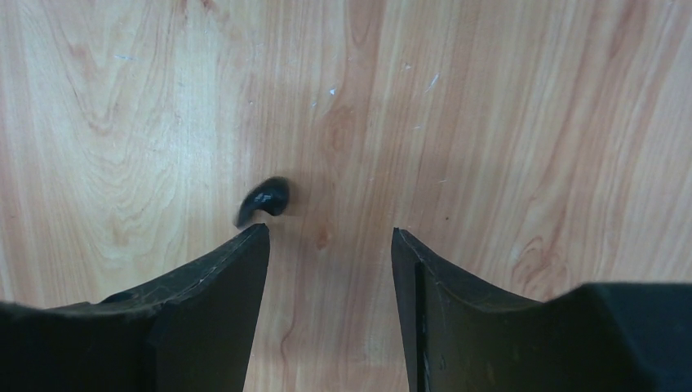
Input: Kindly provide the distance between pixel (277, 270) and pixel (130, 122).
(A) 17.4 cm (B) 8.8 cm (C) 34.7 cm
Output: B
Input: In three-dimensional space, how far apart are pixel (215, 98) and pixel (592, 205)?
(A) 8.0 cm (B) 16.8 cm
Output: B
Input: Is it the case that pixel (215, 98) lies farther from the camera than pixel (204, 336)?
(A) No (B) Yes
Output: B
